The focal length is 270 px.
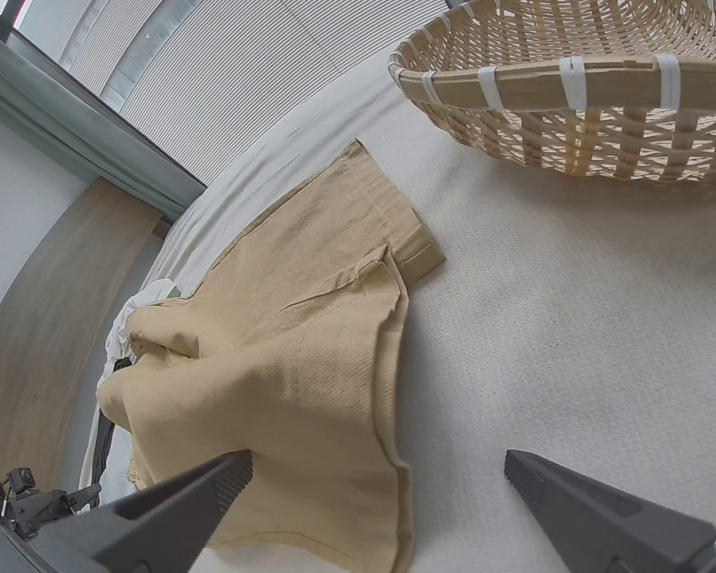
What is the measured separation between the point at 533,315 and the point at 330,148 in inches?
13.80

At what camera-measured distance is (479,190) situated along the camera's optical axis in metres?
0.16

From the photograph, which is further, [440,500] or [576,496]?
[440,500]

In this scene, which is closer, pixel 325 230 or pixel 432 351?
pixel 432 351

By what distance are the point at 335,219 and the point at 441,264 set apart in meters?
0.13

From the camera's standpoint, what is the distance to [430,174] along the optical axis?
0.20 metres

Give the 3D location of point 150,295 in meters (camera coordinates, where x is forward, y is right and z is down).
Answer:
(0.500, -0.438, 0.009)

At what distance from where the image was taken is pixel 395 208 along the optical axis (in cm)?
19.4

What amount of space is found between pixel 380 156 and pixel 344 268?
143 millimetres

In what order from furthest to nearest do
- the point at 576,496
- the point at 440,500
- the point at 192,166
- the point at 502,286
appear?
the point at 192,166 → the point at 502,286 → the point at 440,500 → the point at 576,496

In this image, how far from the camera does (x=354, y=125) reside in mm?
366

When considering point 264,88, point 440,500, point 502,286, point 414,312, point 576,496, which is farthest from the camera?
point 264,88

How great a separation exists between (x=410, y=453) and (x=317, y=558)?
0.08 metres

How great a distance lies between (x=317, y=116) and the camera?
54.9cm

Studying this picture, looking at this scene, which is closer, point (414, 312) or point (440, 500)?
point (440, 500)

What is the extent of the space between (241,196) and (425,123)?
0.41m

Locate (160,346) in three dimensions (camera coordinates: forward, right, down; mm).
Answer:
(268, -227, 63)

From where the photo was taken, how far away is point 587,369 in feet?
0.26

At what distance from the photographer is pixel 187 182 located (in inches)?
45.11

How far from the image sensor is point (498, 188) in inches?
5.87

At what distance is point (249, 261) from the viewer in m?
0.32

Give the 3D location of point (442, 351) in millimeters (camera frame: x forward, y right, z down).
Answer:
(121, 40, 30)

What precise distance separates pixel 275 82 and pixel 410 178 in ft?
3.64
